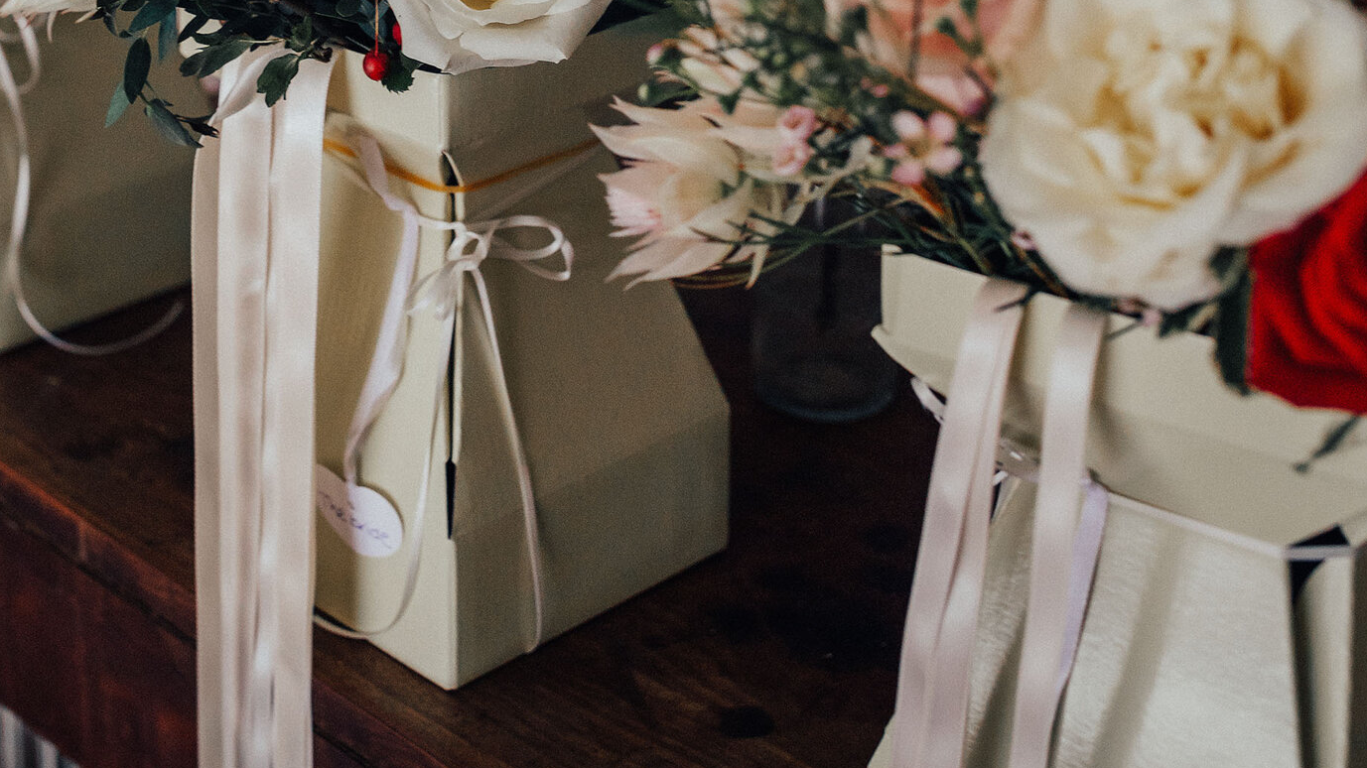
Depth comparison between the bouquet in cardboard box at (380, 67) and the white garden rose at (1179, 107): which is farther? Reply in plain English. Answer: The bouquet in cardboard box.
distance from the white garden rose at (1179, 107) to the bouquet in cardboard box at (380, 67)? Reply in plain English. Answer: Roughly 26.8cm in a straight line.
